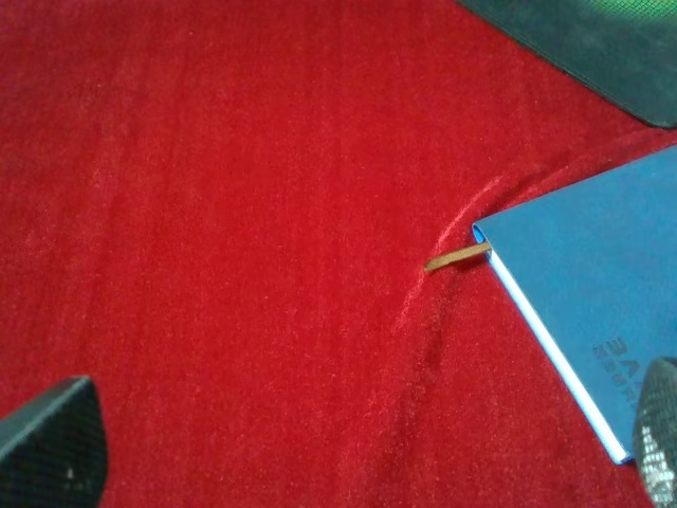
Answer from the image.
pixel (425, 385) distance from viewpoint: 34cm.
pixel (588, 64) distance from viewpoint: 49cm.
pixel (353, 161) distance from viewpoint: 44cm.
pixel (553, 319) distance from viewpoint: 35cm.
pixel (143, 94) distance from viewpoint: 48cm.
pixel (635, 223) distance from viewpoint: 39cm.
